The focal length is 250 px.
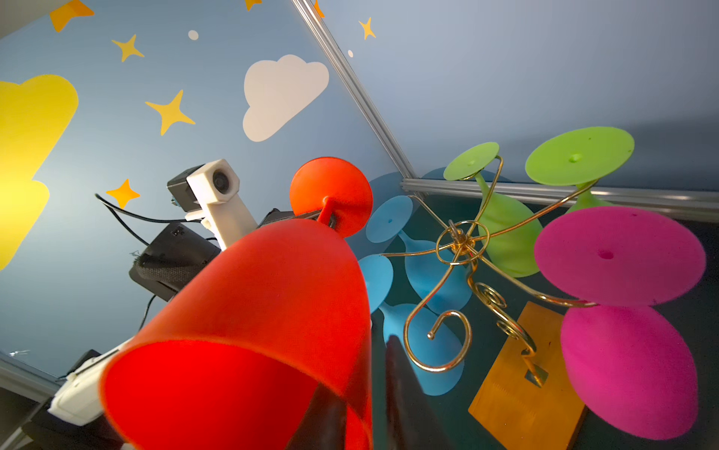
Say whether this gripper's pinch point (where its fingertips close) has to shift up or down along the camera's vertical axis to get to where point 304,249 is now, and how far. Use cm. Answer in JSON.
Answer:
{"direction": "up", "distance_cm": 3.5}

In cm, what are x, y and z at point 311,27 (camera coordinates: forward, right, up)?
(73.7, -15.0, 48.8)

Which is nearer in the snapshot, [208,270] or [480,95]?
[208,270]

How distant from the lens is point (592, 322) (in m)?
0.195

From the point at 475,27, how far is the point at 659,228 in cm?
43.7

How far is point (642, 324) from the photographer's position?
178 mm

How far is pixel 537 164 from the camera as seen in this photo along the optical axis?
0.814 feet

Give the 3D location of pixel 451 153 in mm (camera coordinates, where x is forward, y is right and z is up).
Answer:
(731, 258, 143)

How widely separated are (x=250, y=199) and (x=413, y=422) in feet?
2.441

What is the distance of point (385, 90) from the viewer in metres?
0.742

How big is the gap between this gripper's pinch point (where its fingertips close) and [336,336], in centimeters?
2.4

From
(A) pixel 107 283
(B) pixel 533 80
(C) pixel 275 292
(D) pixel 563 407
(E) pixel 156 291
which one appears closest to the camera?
(C) pixel 275 292

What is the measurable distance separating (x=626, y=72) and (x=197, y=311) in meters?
0.552

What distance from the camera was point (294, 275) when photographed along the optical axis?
8.5 cm

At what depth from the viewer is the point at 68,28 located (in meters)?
0.521

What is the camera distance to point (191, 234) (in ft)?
0.887

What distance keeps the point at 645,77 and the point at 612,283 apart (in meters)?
0.383

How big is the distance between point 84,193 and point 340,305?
0.777 m

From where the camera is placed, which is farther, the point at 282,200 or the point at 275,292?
the point at 282,200

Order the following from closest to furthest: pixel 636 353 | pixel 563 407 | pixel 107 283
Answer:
pixel 636 353 < pixel 563 407 < pixel 107 283

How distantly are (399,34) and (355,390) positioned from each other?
658 mm

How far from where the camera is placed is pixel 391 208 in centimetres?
35.0

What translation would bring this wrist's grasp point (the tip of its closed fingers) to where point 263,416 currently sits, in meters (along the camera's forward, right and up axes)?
(0.016, -0.042, -0.036)

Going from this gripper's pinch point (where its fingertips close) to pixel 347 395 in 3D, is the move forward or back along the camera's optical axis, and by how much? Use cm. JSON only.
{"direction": "back", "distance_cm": 2.8}

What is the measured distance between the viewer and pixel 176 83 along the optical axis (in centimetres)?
61.5

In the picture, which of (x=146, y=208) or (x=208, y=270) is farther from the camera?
(x=146, y=208)

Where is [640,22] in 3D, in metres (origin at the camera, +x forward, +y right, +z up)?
(0.318, 0.353, 0.217)
